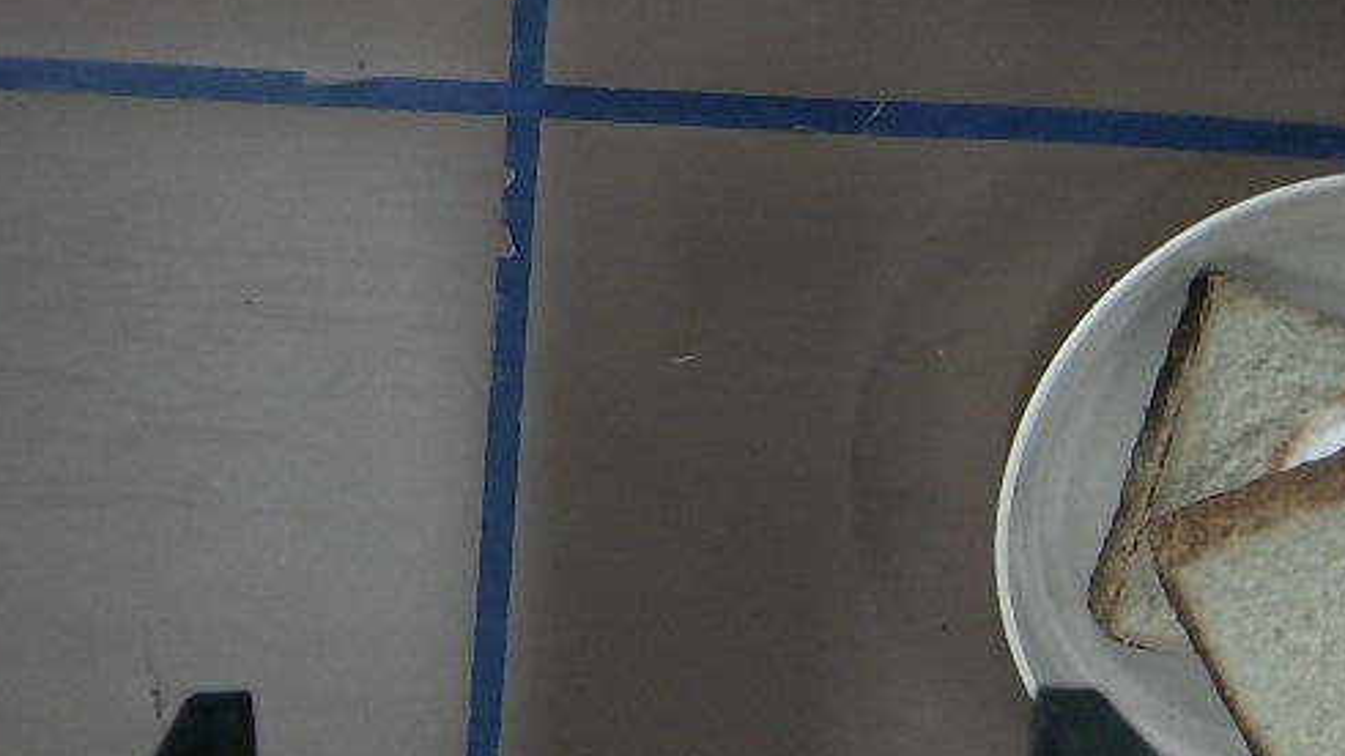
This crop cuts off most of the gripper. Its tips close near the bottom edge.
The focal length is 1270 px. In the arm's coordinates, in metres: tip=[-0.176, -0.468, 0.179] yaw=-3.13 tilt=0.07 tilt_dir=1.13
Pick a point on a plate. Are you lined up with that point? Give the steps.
Plate: pixel (1321, 242)
Going straight down, the gripper lands at: (600, 364)
Offset right in the picture ≈ 0.187 m
Offset up in the picture ≈ 0.033 m
Picture right, in the arm's axes = (cos(yaw), sin(yaw)) = (cos(-3.13), sin(-3.13)) = (-1.000, -0.012)
Picture up, in the arm's axes = (-sin(yaw), cos(yaw)) = (0.012, -1.000)
Move = offset right × picture right + offset up × picture up = 0.187 × (-1.000, -0.012) + 0.033 × (0.012, -1.000) = (-0.187, -0.035) m
New position = tip + move = (-0.176, -0.468) + (-0.187, -0.035) = (-0.363, -0.503) m
Length of the move = √((-0.187)² + (-0.035)²) = 0.190 m
Lined up (within 0.02 m)? 0.190 ≥ 0.02, so no
